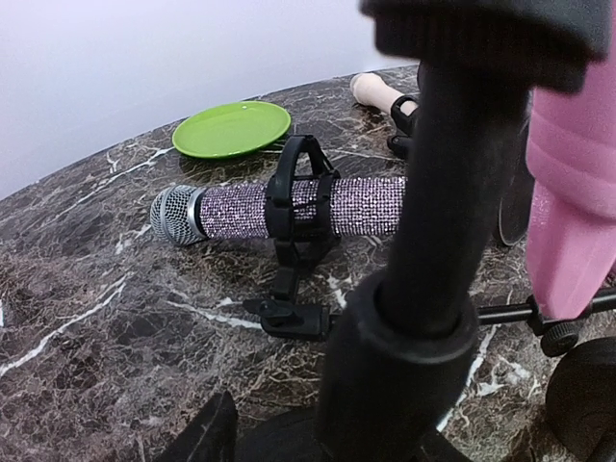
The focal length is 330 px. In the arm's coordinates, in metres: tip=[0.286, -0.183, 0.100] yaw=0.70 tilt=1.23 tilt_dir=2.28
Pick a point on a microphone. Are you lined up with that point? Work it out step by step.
Microphone: pixel (189, 216)
Where the gripper would land if lowered vertically: (311, 449)
Error right in the image ≈ -0.087 m
Error up in the image ≈ 0.151 m
Image right, in the arm's axes = (cos(yaw), sin(yaw)) = (cos(0.70), sin(0.70)) = (0.765, 0.644)
Image up, in the arm's axes = (-sin(yaw), cos(yaw)) = (-0.644, 0.765)
Move = error right · image right + error up · image up = -0.087 · (0.765, 0.644) + 0.151 · (-0.644, 0.765) = (-0.164, 0.059) m
Target = tip + move = (0.286, -0.183) + (-0.164, 0.059) = (0.122, -0.124) m
Distance to move = √((-0.164)² + 0.059²) = 0.174 m
Lined up (within 0.02 m)? 0.174 ≥ 0.02, so no
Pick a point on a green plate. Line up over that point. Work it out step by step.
Green plate: pixel (236, 129)
Where the gripper would land if lowered vertically: (311, 449)
Error right in the image ≈ -0.087 m
Error up in the image ≈ 0.353 m
Image right, in the arm's axes = (cos(yaw), sin(yaw)) = (cos(0.70), sin(0.70)) = (0.765, 0.644)
Image up, in the arm's axes = (-sin(yaw), cos(yaw)) = (-0.644, 0.765)
Move = error right · image right + error up · image up = -0.087 · (0.765, 0.644) + 0.353 · (-0.644, 0.765) = (-0.294, 0.214) m
Target = tip + move = (0.286, -0.183) + (-0.294, 0.214) = (-0.008, 0.031) m
Distance to move = √((-0.294)² + 0.214²) = 0.364 m
Lined up before moving (within 0.02 m)? 0.364 ≥ 0.02, so no
